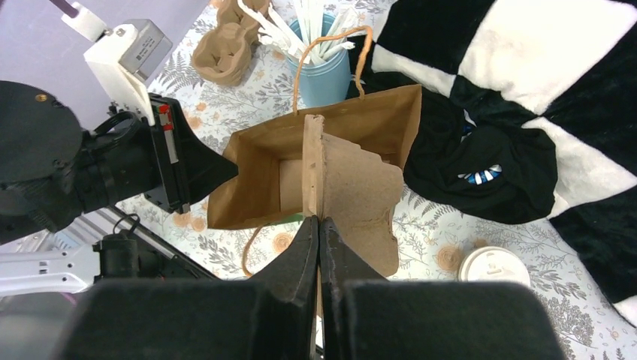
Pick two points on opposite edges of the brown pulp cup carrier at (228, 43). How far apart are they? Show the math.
Real size ≈ 10.6 cm
Opposite edges: (208, 32), (251, 57)
Size in the image = √((251 - 208)² + (57 - 32)²) = 50 px
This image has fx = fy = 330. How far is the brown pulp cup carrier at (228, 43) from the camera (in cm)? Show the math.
Distance = focal length × real size / size in the image = 330 × 10.6 / 50 = 70.0 cm
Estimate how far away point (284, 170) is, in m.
0.539
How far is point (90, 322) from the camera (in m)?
0.031
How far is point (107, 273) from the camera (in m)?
0.477
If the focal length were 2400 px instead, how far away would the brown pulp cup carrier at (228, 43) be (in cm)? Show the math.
Distance = focal length × real size / size in the image = 2400 × 10.6 / 50 = 508.8 cm
